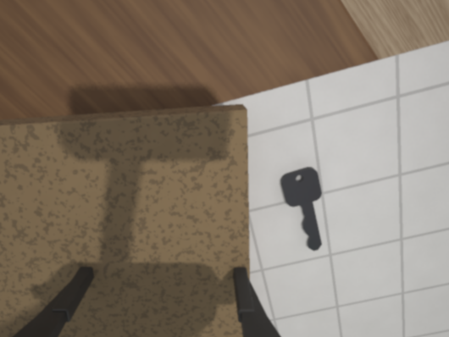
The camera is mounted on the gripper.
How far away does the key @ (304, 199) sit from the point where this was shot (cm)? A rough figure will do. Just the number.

16

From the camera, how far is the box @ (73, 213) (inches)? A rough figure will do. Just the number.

5

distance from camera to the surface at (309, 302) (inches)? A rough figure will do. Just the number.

7

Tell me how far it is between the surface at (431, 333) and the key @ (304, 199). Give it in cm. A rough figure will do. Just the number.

14

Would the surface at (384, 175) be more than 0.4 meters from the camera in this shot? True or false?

False.

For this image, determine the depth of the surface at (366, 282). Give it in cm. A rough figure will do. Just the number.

19

